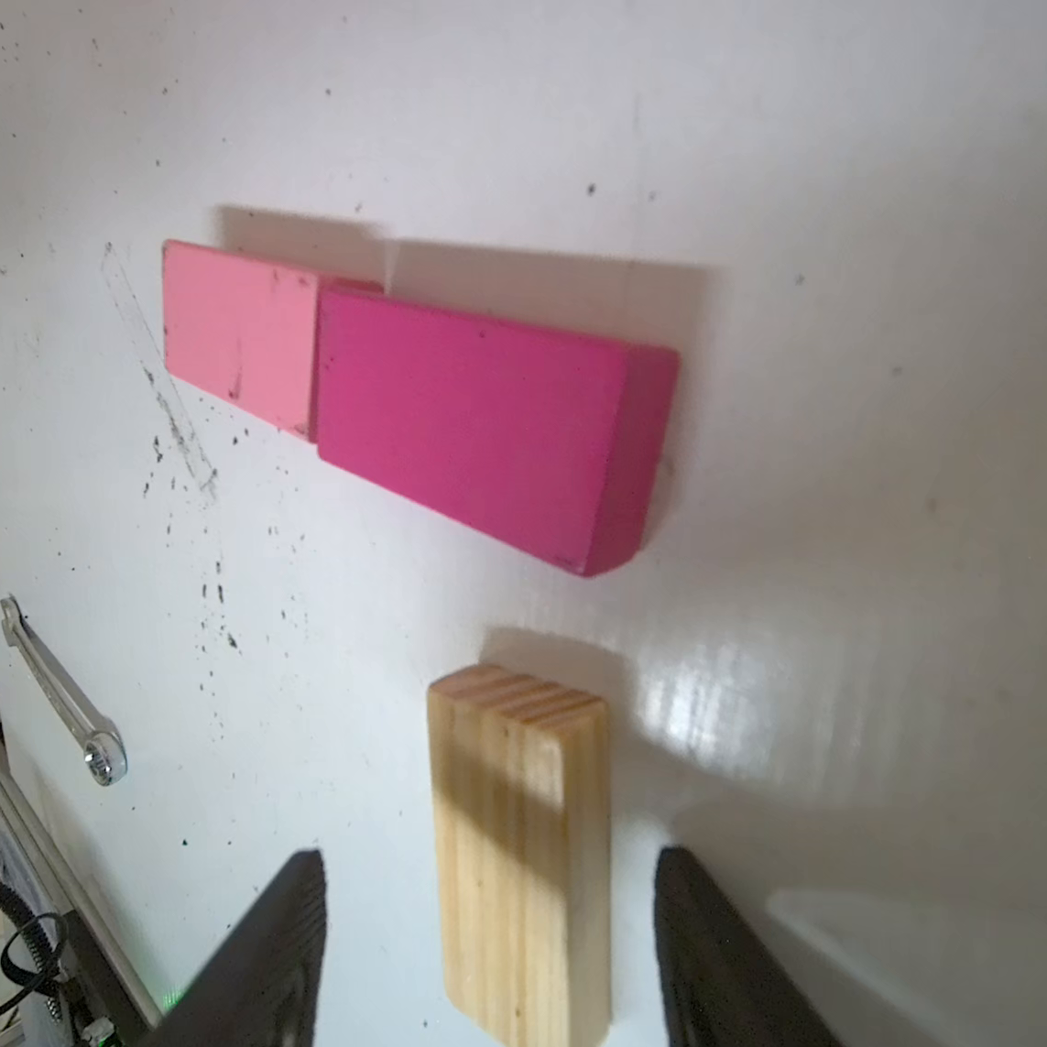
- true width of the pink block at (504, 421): 2.7 cm
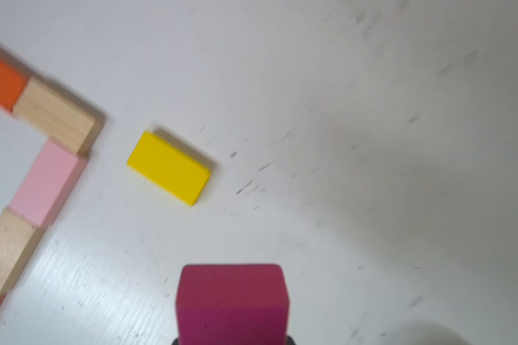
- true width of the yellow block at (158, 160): 3.0 cm
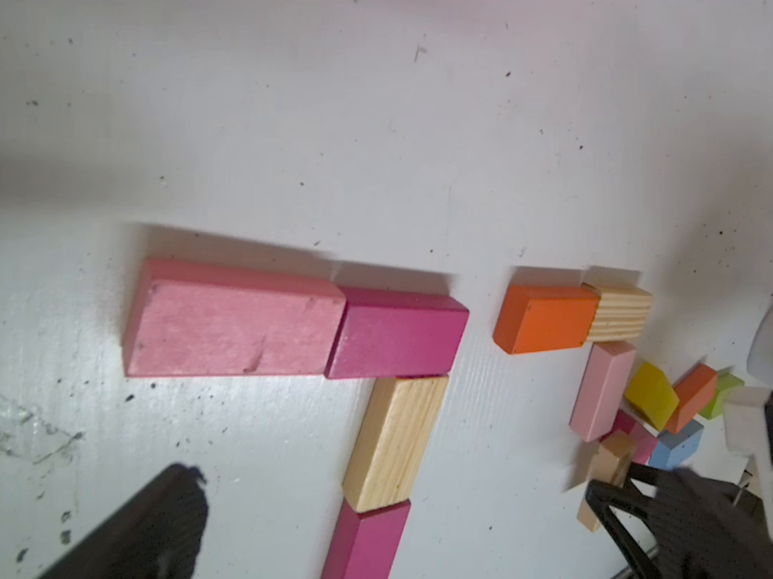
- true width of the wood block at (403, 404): 3.1 cm
